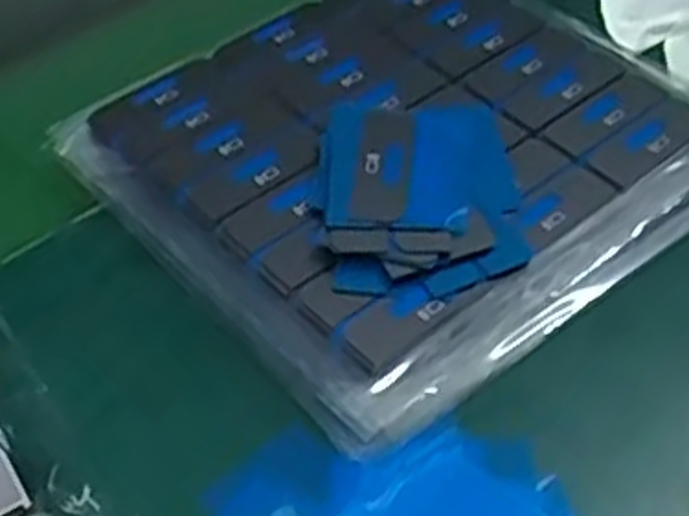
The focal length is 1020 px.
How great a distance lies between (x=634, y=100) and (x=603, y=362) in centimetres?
15.6

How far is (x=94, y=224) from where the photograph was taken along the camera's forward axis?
473mm

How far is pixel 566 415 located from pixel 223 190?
18.1 cm

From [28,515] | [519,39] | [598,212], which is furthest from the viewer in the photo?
[519,39]

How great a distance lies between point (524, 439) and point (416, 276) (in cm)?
8.1

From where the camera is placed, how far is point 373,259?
1.388 ft

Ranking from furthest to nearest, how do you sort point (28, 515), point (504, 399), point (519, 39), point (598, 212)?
point (519, 39)
point (598, 212)
point (504, 399)
point (28, 515)

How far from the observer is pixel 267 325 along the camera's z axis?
415 millimetres

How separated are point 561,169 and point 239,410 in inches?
7.31

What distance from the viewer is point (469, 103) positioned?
49.8 cm

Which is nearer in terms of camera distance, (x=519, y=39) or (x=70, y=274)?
(x=70, y=274)

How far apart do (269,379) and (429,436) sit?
6.7 cm

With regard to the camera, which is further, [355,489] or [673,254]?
[673,254]

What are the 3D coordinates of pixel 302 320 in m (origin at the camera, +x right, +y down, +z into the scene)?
(-0.017, 0.025, 0.414)

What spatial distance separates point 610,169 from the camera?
469 millimetres

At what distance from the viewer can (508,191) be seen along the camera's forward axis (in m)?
0.45

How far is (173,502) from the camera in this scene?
373 millimetres

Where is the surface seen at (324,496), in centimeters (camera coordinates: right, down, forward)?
(-0.7, 8.8, 37.3)

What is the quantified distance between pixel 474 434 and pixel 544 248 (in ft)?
0.31

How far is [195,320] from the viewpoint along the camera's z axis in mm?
424

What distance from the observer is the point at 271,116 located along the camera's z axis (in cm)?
49.3

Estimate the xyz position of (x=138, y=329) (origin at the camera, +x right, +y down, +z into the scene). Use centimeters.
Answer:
(-8.6, 3.0, 42.6)
